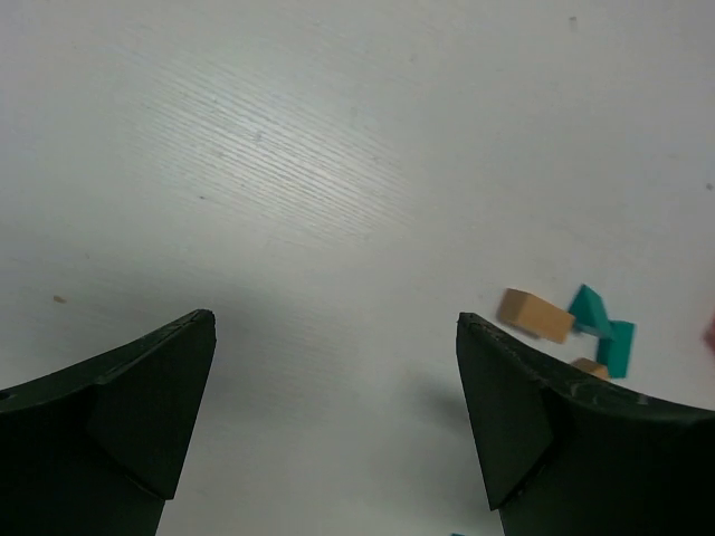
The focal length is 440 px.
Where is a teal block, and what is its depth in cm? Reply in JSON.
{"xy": [615, 352], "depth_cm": 37.2}
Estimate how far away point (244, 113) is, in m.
0.272
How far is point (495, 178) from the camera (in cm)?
33.1
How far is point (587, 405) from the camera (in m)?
0.070
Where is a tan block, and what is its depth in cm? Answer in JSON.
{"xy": [525, 312], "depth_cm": 32.4}
